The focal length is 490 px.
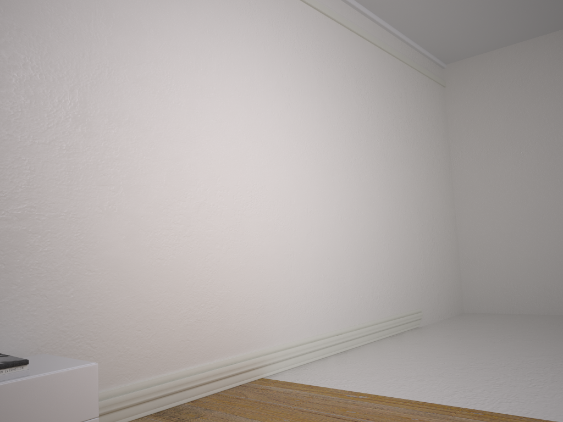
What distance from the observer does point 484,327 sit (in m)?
4.85

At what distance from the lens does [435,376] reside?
10.1 ft

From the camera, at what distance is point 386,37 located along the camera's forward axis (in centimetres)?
521

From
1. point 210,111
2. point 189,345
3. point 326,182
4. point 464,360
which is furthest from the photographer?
point 326,182

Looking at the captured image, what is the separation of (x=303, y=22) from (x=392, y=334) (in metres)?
2.93

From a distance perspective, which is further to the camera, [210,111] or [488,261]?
[488,261]

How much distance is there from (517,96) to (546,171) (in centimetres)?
97

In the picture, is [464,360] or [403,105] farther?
[403,105]

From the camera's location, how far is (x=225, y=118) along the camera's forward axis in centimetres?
323

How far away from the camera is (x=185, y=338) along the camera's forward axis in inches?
110

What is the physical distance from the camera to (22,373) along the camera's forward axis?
65.9 inches

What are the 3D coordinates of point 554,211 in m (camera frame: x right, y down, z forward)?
(2.87, 0.00, 5.51)

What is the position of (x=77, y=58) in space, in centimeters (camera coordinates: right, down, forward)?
(-113, -78, 247)

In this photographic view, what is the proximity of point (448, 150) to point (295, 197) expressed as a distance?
3.27 metres

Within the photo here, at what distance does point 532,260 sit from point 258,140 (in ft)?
12.6

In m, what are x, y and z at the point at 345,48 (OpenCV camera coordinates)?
(0.41, -1.51, 4.52)

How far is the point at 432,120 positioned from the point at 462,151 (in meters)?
0.62

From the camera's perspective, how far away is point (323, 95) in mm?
4157

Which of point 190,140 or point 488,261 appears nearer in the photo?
point 190,140

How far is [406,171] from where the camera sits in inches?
207

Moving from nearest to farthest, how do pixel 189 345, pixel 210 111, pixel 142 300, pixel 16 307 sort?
pixel 16 307 < pixel 142 300 < pixel 189 345 < pixel 210 111

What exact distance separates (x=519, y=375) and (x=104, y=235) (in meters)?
2.54

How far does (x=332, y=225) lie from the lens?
13.4ft
